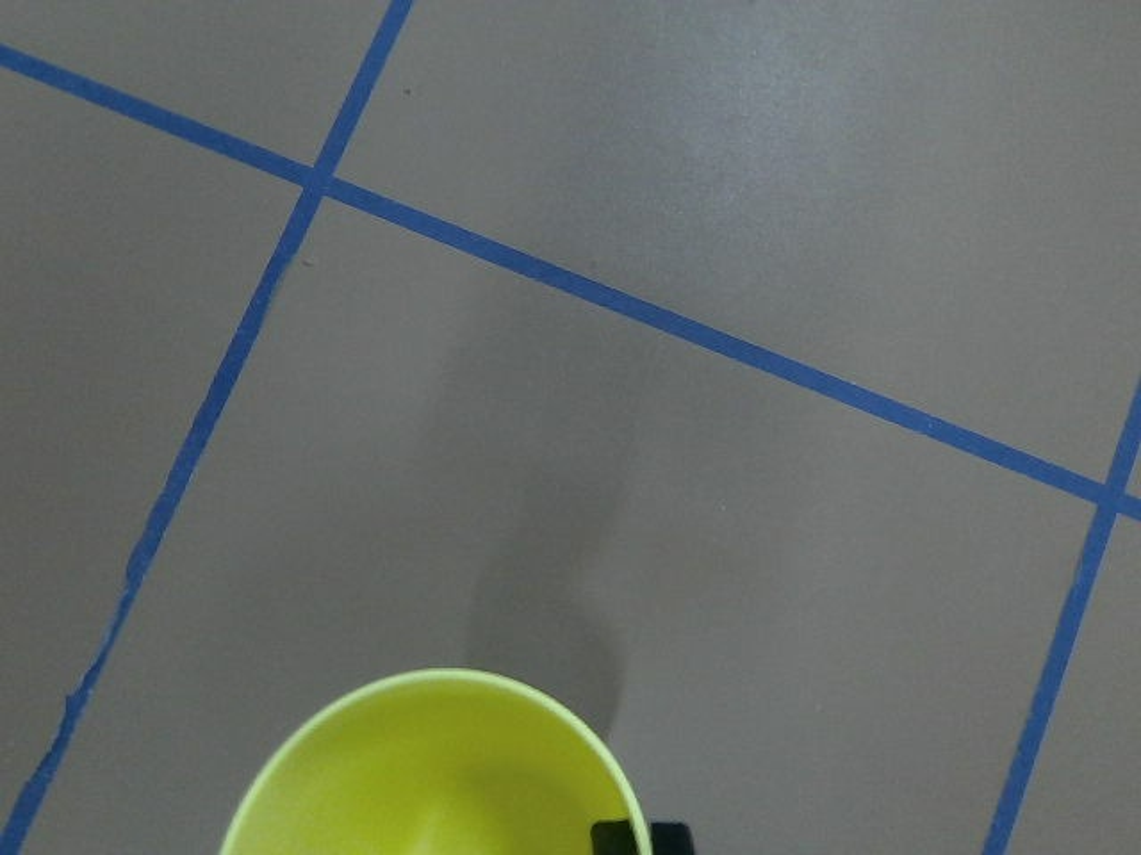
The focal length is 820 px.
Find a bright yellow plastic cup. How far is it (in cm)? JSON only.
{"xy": [437, 761], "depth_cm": 20.6}
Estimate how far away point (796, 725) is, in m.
0.373
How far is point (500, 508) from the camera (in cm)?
37.5
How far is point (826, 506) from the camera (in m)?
0.383
